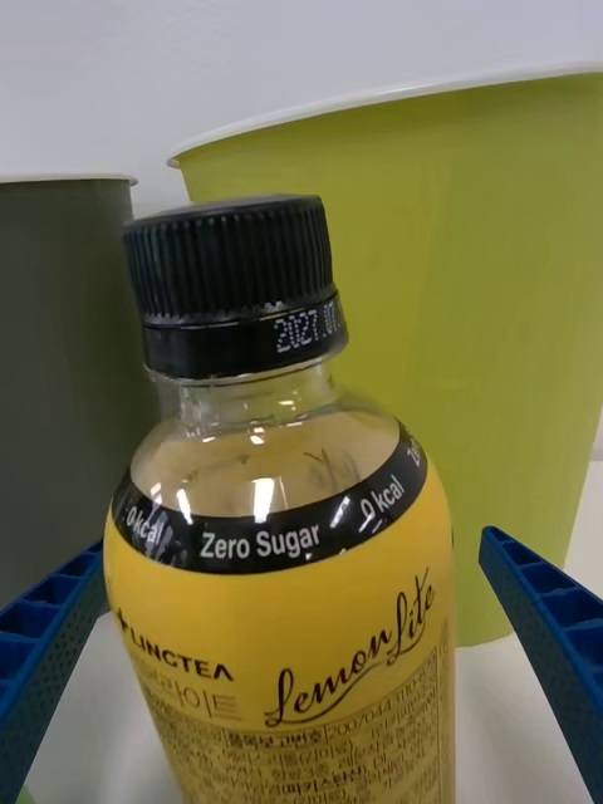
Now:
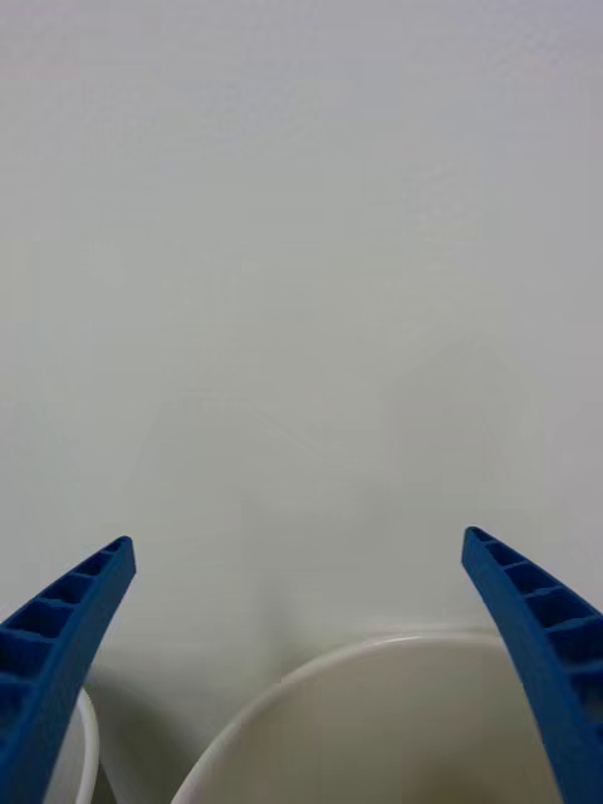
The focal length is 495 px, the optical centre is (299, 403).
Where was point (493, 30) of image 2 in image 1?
out of view
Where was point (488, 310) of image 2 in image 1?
out of view
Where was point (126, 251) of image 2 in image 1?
out of view
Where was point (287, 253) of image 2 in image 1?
out of view
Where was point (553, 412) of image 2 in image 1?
out of view
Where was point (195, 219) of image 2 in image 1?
out of view
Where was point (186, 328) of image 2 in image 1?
out of view
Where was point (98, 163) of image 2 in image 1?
out of view
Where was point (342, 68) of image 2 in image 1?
out of view
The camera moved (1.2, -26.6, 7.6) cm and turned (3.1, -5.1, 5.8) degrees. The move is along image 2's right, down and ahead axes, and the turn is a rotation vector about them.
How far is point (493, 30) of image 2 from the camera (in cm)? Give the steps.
In image 1: out of view, so can't triangulate
Depth ≈ 21.3 cm
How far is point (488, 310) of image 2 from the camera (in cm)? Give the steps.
In image 1: out of view, so can't triangulate
Depth ≈ 23.6 cm
